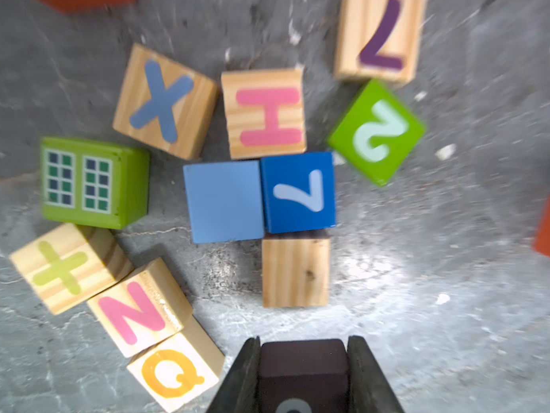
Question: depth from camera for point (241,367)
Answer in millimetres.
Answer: 79 millimetres.

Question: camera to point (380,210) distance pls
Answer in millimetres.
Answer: 124 millimetres.

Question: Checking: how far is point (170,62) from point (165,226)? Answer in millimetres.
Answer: 64 millimetres.

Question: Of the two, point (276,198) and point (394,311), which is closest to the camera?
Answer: Point (276,198).

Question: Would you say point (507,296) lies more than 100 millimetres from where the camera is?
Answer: Yes.

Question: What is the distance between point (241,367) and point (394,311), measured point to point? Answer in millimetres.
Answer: 91 millimetres.

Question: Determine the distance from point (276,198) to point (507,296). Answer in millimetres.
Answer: 136 millimetres.

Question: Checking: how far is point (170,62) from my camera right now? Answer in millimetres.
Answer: 101 millimetres.

